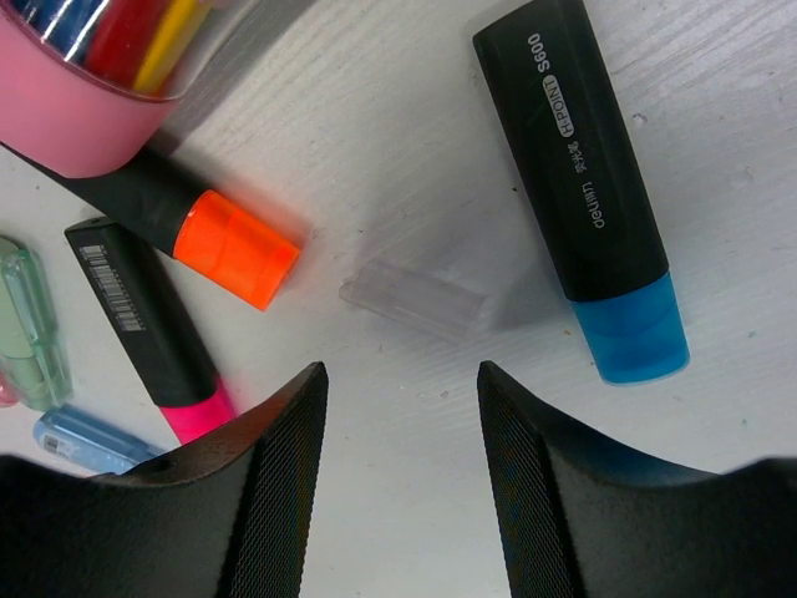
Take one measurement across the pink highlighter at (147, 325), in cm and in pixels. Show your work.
Physical size ~ 2.5 cm
Opposite edges: (120, 340), (183, 306)
Size in the image = sqrt((183 - 120)**2 + (340 - 306)**2) = 72 px
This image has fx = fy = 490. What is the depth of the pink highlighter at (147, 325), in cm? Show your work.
Distance from the camera = focal length * physical size / size in the image = 490 * 2.5 / 72 = 17.0 cm
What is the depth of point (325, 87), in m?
0.13
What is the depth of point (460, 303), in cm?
15.8
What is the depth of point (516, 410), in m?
0.10
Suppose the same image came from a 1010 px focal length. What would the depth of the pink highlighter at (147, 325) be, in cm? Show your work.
Distance from the camera = focal length * physical size / size in the image = 1010 * 2.5 / 72 = 35.1 cm
